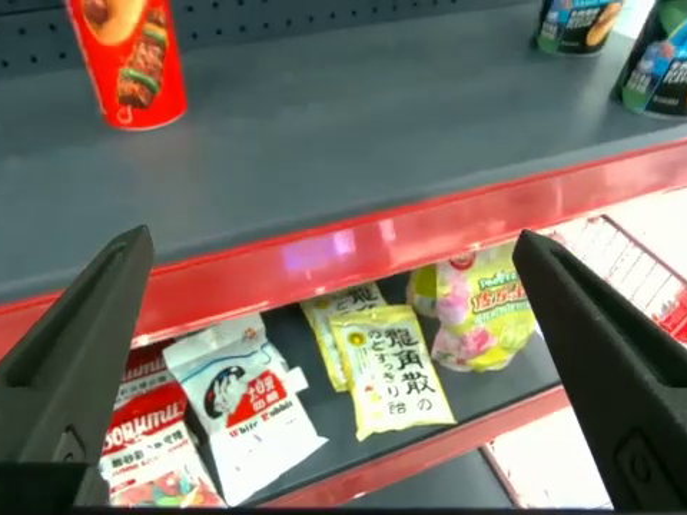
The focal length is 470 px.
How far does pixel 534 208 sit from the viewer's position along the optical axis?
0.327 m

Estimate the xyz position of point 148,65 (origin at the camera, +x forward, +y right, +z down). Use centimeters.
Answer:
(31.9, -13.7, -13.5)

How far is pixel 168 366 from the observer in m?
0.636

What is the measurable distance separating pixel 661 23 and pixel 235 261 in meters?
0.351

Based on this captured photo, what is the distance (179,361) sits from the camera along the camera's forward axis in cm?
60.9

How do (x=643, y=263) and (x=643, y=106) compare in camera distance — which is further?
(x=643, y=263)

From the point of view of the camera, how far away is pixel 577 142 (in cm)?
34.7

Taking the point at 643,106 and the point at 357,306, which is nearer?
the point at 643,106

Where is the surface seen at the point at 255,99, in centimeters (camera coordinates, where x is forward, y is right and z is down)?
(38.6, -7.4, -13.1)

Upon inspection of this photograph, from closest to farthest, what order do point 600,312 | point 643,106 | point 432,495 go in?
point 600,312, point 643,106, point 432,495

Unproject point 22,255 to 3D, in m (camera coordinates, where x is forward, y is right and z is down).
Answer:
(0.241, -0.175, -0.001)

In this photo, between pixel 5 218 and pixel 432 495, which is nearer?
pixel 5 218

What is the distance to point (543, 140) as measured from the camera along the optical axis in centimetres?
34.8

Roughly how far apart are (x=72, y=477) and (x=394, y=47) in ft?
1.621

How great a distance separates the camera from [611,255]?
0.646 m

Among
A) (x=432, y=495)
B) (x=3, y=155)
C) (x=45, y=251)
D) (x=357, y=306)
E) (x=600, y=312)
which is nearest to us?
(x=600, y=312)

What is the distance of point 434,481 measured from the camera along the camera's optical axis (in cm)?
95.5

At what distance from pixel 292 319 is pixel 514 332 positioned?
1.047ft

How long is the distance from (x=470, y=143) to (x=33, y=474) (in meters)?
0.330

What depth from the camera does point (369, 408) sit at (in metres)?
0.616

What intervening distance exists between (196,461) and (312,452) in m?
0.143

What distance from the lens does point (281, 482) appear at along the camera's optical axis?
56.2 cm

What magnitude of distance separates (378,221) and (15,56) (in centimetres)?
37.6
